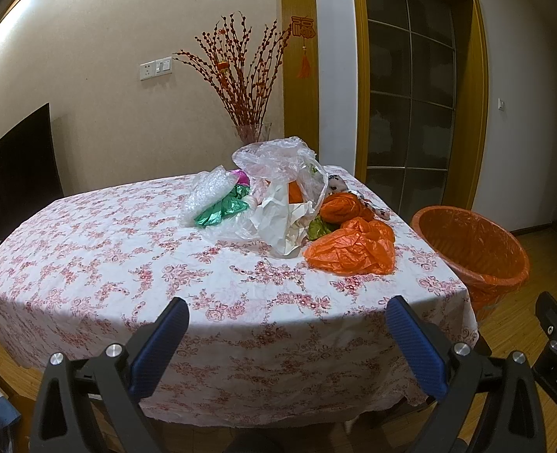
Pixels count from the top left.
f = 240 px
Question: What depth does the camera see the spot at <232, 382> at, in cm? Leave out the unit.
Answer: 26.8

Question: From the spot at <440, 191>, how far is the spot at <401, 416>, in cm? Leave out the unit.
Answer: 167.1

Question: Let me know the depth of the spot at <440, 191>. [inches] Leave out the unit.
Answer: 63.6

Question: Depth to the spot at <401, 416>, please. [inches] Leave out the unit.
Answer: 23.6

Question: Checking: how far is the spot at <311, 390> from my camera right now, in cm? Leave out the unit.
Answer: 29.8

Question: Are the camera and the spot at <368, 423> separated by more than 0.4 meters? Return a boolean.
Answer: True

